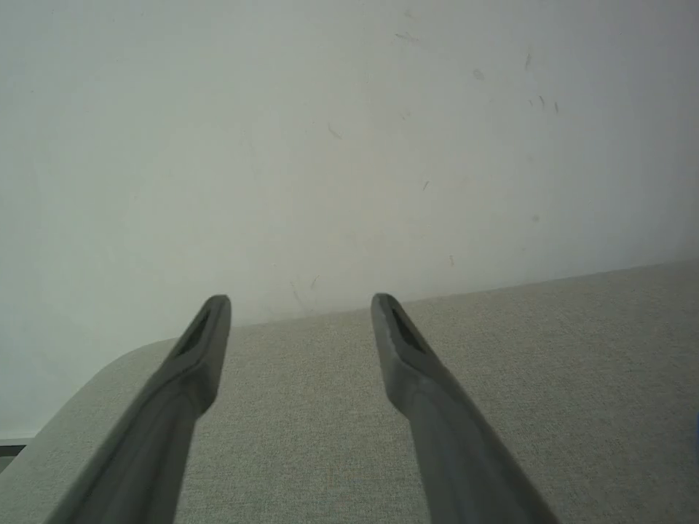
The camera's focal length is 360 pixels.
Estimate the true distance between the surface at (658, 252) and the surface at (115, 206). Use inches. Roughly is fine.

33

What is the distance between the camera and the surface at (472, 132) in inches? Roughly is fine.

20

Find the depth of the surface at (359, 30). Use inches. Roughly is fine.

17

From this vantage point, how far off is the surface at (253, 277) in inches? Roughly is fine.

23

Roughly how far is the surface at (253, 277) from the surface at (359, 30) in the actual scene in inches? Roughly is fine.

15

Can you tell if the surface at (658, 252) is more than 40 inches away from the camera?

No

